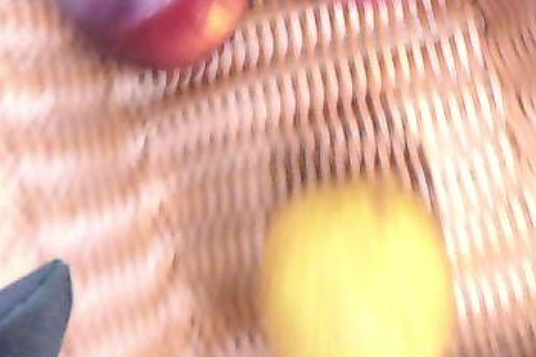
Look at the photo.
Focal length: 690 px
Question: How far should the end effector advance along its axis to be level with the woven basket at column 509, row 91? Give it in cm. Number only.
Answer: 11.5

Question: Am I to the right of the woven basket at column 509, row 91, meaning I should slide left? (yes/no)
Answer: no

